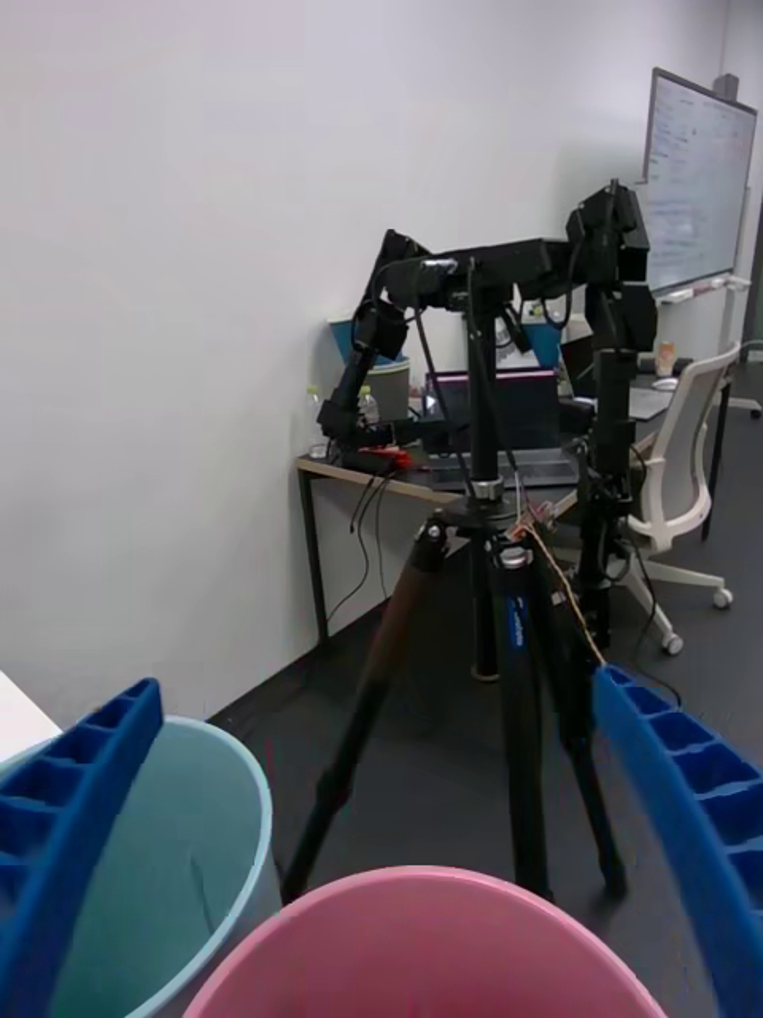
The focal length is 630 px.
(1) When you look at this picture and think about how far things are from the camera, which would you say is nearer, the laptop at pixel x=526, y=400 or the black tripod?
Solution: The black tripod.
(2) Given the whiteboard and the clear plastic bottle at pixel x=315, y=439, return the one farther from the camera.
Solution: The whiteboard.
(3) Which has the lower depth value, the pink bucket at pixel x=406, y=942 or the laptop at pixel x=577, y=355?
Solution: The pink bucket.
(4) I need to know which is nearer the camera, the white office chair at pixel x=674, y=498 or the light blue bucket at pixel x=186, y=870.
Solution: The light blue bucket.
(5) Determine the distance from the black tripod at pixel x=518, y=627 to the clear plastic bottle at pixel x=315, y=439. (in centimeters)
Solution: 127.5 cm.
